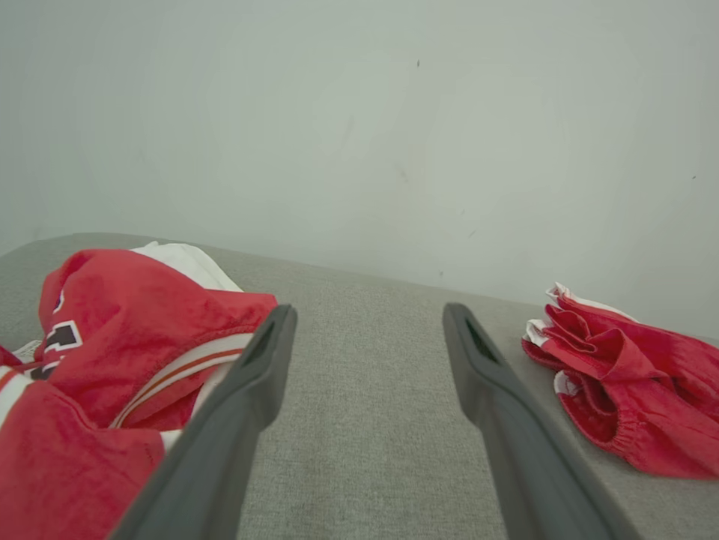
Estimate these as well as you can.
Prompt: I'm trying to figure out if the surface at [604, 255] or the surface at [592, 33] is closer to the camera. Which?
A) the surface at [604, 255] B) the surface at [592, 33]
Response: B)

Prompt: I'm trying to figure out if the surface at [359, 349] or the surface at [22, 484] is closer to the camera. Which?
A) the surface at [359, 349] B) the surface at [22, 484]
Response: B)

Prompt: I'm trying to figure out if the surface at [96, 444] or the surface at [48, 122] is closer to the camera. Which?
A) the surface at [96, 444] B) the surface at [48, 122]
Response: A)

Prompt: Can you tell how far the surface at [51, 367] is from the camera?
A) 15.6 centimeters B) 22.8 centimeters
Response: A)

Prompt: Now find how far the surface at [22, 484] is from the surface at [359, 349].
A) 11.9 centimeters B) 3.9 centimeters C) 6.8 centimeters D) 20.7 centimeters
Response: D)

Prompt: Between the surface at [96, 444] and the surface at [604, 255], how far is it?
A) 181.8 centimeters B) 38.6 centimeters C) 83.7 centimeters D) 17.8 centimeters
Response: C)

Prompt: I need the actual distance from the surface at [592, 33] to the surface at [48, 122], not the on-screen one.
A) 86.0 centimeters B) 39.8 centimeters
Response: A)

